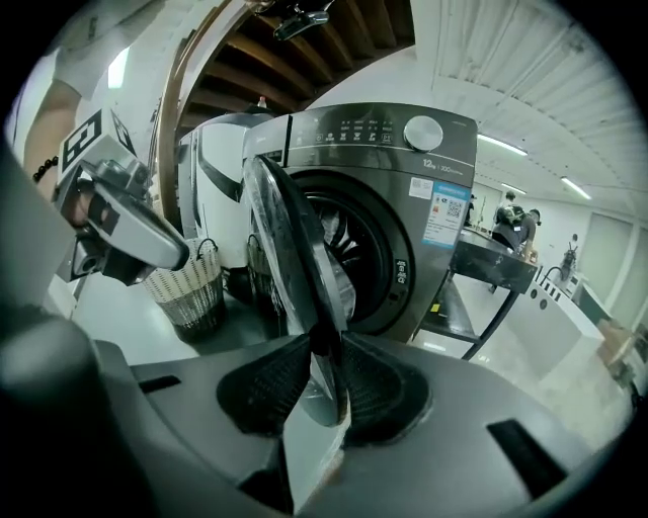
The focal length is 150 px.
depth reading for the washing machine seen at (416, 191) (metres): 0.232
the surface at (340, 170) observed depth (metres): 0.277
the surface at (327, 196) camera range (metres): 0.318
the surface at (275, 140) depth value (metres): 0.313
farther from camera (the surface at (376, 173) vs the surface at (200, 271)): surface at (200, 271)
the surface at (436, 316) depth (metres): 0.786
